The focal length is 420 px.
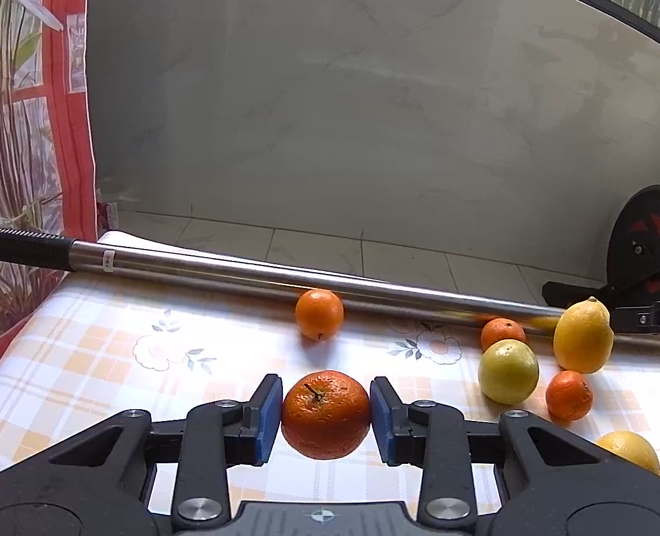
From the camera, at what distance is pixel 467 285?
1324mm

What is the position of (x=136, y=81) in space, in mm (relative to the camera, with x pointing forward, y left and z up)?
(1158, 617, 605)

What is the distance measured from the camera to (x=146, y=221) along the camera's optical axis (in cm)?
136.6

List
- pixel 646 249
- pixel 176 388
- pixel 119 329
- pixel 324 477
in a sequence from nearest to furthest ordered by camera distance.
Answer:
pixel 324 477 → pixel 176 388 → pixel 119 329 → pixel 646 249

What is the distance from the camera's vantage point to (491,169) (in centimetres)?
128.8

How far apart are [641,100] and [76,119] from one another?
1639mm

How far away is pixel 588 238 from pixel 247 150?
1.278 metres

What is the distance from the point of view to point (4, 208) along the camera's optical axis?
51.7 centimetres

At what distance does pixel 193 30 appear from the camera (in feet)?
3.536

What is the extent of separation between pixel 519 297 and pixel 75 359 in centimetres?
133.5

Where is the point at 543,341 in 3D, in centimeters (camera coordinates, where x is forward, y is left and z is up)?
(35.1, -19.8, -6.7)

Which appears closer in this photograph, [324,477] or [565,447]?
[565,447]

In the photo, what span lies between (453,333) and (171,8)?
4.053 ft

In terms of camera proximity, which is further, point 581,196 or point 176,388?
point 581,196

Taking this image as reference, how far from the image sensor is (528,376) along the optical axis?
0.876 ft

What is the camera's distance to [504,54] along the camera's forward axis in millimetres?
1081

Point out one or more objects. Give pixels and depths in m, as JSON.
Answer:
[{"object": "checked tablecloth", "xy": [94, 355], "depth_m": 0.262}, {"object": "round orange tangerine", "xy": [326, 415], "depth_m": 0.125}]

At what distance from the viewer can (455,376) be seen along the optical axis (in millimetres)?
303
